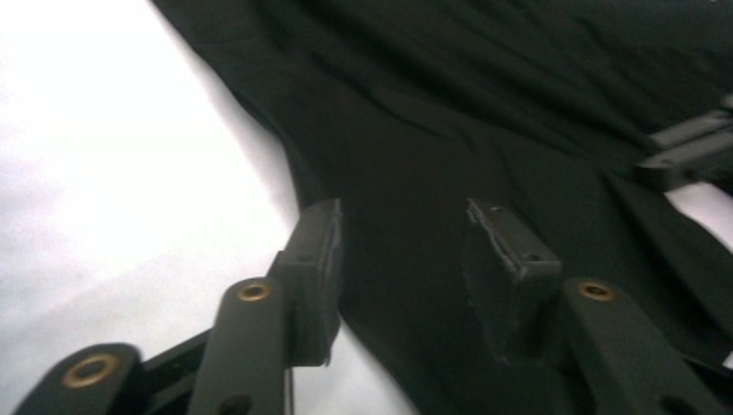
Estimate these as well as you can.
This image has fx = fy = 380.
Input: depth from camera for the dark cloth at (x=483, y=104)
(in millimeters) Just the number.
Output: 200
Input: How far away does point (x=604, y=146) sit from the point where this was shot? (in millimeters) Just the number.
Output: 210
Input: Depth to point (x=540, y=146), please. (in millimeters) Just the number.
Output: 196
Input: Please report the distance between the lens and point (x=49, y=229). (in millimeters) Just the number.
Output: 120
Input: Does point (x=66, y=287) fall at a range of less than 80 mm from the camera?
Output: No
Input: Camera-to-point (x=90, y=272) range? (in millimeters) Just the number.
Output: 118
